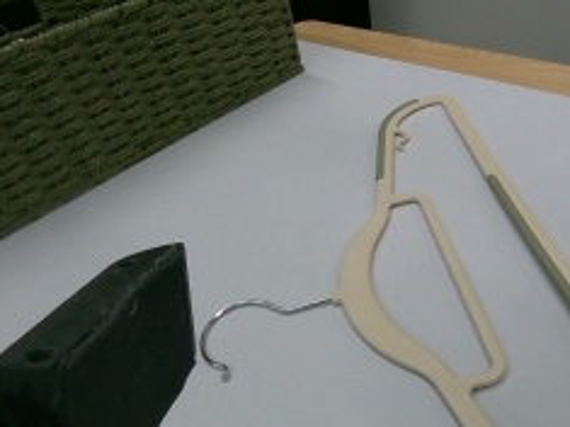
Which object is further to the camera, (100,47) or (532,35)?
(532,35)

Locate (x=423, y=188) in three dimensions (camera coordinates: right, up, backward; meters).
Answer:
(0.097, 0.018, -0.358)

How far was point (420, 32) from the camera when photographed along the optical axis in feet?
5.638

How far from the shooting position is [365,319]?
27.9 cm

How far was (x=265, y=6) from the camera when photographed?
506 millimetres

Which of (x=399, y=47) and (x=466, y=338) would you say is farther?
(x=399, y=47)

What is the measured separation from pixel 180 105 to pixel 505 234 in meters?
0.309

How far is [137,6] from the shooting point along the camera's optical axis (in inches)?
17.32

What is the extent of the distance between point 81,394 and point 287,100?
46.9cm

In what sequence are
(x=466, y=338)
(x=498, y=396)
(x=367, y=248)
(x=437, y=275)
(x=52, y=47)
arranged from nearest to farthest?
(x=498, y=396)
(x=466, y=338)
(x=437, y=275)
(x=367, y=248)
(x=52, y=47)

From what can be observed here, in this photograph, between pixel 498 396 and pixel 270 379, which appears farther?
pixel 270 379

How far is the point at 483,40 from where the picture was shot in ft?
5.122

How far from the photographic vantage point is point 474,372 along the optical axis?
0.238 metres

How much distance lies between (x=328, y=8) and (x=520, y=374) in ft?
4.663

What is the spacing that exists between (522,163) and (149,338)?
0.333 metres

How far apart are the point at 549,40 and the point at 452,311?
4.667ft

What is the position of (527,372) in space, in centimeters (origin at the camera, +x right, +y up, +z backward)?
(11.3, -7.5, -23.0)

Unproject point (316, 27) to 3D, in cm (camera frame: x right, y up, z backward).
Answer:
(4.5, 24.6, -71.2)

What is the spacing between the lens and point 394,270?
0.305 meters

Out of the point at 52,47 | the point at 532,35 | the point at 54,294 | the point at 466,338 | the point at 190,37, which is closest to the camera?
the point at 466,338

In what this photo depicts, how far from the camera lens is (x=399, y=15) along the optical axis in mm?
1748

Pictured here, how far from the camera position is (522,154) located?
360mm

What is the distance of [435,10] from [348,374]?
1616 millimetres
